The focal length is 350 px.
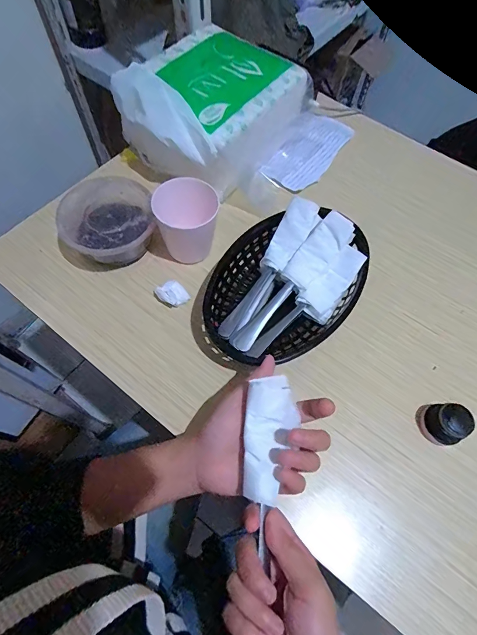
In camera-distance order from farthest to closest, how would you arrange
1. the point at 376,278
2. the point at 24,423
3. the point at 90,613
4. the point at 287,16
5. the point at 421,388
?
the point at 24,423
the point at 287,16
the point at 376,278
the point at 421,388
the point at 90,613

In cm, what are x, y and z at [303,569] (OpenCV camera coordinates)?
(4.6, 17.9, 24.6)

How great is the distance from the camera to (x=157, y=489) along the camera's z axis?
303 mm

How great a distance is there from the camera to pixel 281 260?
0.41 m

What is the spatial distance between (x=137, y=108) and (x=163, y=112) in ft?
0.14

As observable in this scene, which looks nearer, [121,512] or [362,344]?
[121,512]

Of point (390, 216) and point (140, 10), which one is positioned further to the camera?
point (140, 10)

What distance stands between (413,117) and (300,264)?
4.225 ft

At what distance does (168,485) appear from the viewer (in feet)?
1.00

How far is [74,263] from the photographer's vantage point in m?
0.42

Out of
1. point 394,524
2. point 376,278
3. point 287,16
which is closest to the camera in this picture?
point 394,524

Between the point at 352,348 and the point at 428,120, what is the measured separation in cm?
129.7

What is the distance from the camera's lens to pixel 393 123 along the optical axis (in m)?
1.35

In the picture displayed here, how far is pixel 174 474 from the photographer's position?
11.92 inches

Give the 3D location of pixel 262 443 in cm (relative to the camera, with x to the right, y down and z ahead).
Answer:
(2.0, 10.5, 28.9)

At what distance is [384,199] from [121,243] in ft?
1.31

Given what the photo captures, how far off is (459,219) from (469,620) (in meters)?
0.48

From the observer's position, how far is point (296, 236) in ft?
1.37

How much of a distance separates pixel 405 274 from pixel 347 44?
932mm

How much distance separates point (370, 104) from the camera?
1.32 meters

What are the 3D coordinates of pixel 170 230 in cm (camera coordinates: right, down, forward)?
(-8.1, -10.4, 41.6)

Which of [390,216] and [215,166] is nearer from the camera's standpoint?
[215,166]

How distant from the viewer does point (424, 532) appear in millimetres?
336
